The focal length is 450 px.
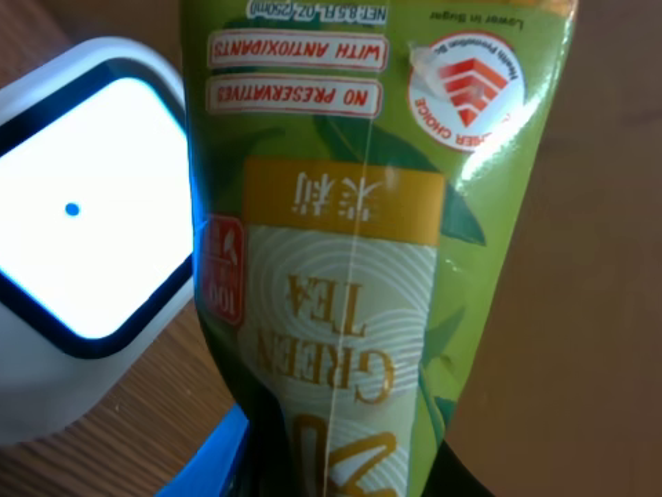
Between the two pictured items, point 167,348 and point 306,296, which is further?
point 167,348

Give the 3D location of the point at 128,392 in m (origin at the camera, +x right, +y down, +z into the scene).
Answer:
(-0.094, 0.067, 0.206)

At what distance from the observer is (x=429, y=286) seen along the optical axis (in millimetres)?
61

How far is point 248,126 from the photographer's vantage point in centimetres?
6.2

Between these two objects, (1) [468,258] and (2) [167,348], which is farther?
(2) [167,348]

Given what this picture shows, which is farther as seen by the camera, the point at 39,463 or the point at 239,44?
the point at 39,463

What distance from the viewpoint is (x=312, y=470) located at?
6.2 cm

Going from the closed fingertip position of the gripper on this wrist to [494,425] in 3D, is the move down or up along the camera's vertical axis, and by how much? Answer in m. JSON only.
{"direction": "down", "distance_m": 0.104}

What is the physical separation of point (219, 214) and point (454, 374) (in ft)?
0.14

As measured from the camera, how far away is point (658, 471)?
31.9 cm

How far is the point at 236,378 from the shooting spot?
0.07m

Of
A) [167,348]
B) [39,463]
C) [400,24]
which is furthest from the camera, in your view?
[167,348]

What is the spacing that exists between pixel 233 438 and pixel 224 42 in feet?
0.19

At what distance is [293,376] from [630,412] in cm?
32.9

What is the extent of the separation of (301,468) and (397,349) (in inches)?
0.86

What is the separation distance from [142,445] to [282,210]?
195mm

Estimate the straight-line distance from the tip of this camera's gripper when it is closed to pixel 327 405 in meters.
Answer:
0.04

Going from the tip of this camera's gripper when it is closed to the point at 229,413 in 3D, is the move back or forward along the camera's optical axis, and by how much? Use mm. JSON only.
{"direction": "back", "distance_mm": 17}

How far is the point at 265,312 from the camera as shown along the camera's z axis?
63 millimetres

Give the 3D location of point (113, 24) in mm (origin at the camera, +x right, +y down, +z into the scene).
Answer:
(-110, -113, 223)

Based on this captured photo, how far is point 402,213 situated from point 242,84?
0.093 ft

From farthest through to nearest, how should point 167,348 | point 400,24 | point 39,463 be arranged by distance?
point 167,348 > point 39,463 > point 400,24

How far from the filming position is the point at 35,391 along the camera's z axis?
0.556ft

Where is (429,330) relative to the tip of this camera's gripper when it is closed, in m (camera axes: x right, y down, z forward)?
(0.015, -0.023, -0.033)

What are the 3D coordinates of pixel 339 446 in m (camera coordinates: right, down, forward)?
(0.001, 0.027, 0.061)

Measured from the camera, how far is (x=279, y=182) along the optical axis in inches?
2.39

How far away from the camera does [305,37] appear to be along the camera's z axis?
0.196 feet
